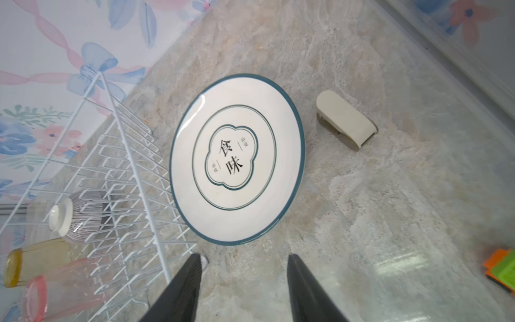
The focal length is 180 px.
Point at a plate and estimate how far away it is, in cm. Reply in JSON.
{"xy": [238, 146], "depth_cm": 24.8}
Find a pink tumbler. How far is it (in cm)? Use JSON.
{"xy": [59, 293], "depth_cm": 27.4}
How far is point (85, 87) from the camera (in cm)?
43.5
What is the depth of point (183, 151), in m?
0.282
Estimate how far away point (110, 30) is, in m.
0.363
